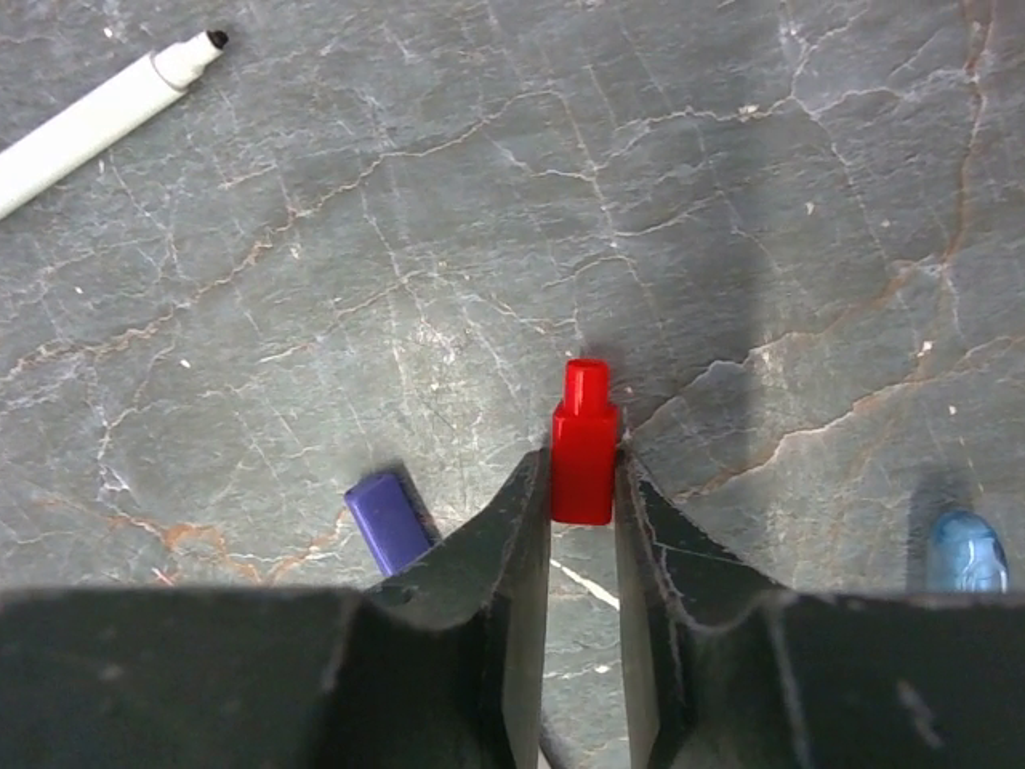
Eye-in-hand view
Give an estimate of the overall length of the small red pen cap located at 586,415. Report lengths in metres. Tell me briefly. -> Somewhere around 0.034 m.
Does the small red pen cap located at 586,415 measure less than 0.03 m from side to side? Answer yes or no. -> Yes
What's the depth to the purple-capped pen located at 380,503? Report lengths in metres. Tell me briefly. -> 0.154 m.
